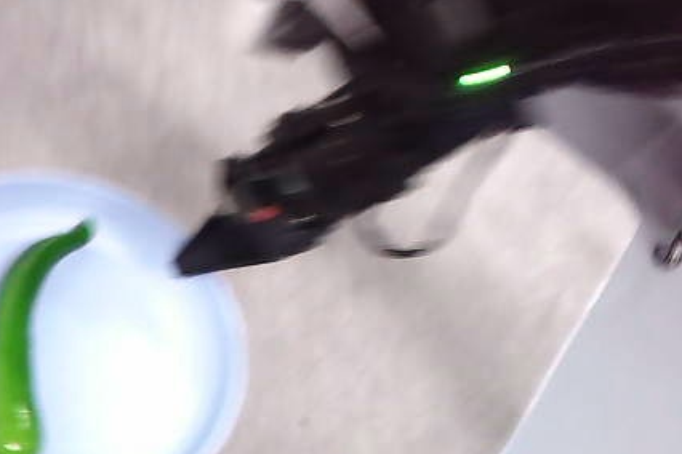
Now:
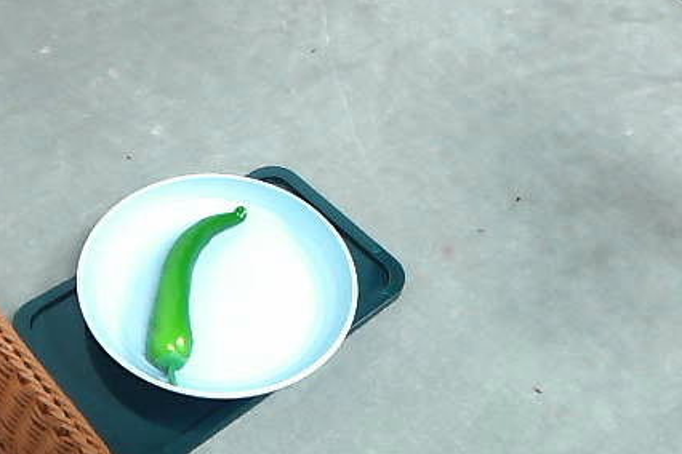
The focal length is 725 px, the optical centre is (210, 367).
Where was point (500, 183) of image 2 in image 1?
hidden
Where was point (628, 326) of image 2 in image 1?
[379, 357]
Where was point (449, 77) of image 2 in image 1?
[213, 105]
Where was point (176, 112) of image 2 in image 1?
out of view
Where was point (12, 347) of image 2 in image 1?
out of view
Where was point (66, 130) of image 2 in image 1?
out of view
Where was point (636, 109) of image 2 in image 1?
hidden
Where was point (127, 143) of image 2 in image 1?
out of view
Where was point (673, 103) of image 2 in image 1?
hidden
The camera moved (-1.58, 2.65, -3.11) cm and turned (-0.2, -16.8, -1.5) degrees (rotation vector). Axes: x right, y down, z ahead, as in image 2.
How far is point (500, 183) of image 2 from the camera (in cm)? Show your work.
In image 1: hidden, so can't triangulate
Depth ≈ 62.7 cm
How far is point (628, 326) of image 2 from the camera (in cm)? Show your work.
In image 1: (379, 357)
Lens distortion: small
With the camera's turn undone = (379, 357) rotated by (0.2, 16.8, 1.5) degrees = (628, 361)
Disparity in y = 361 - 326 = 35 px
Pixels from centre = 361 - 367 = -6 px
Depth = (focal length × move down - pixels from centre × move ahead) / disparity = (725 × 2.65 - (-6) × (-3.11)) / 35 = (1921.25 - 18.66) / 35 = 1902.59 / 35 = 54.4 cm
